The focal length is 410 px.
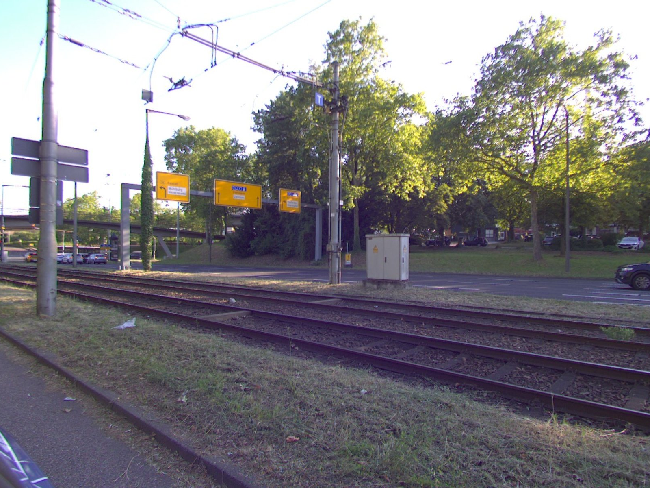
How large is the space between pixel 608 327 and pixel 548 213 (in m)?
31.9

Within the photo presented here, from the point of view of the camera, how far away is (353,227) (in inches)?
1585

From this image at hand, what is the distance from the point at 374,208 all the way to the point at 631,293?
103ft

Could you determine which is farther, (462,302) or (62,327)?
(462,302)

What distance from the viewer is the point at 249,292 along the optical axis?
49.2 feet

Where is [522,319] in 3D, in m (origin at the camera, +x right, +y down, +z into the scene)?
(4.21, 1.57, 8.62)

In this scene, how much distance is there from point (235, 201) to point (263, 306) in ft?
75.4

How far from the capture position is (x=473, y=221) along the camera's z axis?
5378cm

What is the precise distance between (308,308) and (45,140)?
6882 mm

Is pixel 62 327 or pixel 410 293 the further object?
pixel 410 293

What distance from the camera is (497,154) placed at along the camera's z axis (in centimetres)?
2551

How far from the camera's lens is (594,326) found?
7.78 metres

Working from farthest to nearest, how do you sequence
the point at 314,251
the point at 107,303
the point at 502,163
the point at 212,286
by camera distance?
1. the point at 314,251
2. the point at 502,163
3. the point at 212,286
4. the point at 107,303

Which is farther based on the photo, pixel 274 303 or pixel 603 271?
pixel 603 271

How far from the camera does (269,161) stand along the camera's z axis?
48.8 meters

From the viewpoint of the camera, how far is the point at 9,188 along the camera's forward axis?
54.4 m

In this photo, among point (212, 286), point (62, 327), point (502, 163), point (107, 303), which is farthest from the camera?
point (502, 163)

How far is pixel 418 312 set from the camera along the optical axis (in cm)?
1010

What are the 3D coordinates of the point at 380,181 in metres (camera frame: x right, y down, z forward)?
(5.63, -6.05, 40.57)

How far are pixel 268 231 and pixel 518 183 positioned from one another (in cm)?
2811

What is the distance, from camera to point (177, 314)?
32.5ft

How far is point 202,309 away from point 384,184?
32.3 metres

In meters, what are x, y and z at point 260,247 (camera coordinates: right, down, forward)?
(-7.50, 0.41, 46.96)
